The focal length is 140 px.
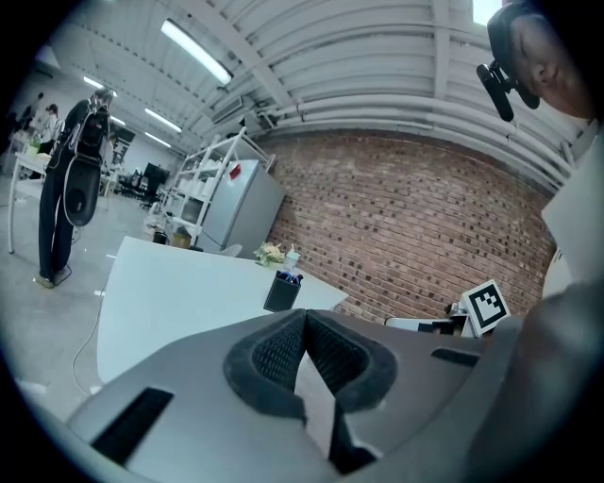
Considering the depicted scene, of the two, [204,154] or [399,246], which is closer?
[399,246]

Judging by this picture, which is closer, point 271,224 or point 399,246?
point 399,246

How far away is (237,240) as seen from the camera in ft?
4.267

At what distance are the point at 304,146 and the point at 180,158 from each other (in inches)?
205.16

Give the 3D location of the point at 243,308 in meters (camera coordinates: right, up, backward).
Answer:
(-0.186, -0.215, -0.395)

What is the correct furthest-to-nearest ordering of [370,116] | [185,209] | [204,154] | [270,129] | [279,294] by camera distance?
[204,154], [270,129], [185,209], [370,116], [279,294]

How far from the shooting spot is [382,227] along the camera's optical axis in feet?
3.811

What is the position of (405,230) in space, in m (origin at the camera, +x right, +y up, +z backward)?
(0.875, 0.076, -1.068)

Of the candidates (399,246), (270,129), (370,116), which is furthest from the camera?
(270,129)

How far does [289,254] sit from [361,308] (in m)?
0.776

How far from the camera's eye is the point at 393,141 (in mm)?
1246

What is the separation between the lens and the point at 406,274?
1.000m

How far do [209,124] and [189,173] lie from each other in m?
1.610

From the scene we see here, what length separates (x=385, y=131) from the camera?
1.304m

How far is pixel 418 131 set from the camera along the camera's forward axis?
1.097 meters

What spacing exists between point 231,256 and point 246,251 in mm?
603

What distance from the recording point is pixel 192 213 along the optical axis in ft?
5.981

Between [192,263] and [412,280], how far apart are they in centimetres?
144.1

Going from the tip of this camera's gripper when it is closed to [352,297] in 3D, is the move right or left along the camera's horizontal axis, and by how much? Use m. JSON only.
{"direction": "right", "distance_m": 0.421}

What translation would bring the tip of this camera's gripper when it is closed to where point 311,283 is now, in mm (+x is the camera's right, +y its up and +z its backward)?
(55, -266, -893)

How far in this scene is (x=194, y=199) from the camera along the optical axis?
6.108 ft

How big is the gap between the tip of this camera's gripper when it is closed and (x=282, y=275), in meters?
0.356

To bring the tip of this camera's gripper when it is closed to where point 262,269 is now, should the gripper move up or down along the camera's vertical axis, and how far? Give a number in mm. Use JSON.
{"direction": "down", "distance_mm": 132}

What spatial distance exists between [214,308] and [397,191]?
1.536 metres

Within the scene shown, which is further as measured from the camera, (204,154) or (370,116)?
(204,154)

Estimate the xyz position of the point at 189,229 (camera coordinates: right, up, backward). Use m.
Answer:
(-1.418, 0.122, -1.494)

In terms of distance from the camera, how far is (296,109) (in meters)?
1.440
